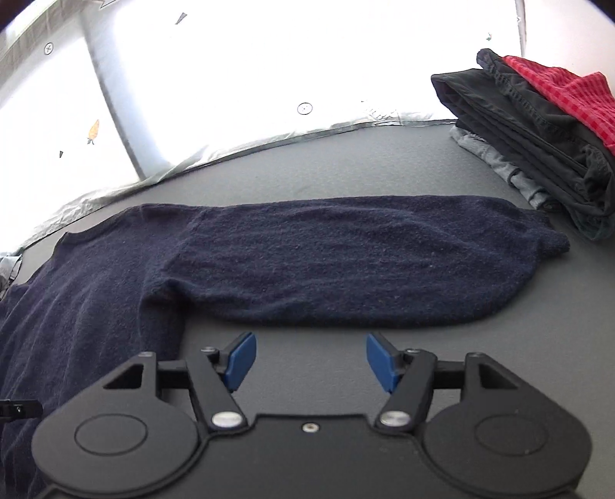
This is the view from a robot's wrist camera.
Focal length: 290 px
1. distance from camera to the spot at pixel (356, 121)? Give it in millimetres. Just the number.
494
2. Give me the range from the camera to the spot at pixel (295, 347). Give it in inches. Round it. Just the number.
8
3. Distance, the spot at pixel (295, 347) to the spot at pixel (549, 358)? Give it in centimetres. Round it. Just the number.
20
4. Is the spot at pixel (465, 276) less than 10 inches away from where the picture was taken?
Yes.
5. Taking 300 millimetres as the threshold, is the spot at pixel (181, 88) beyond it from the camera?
Yes.
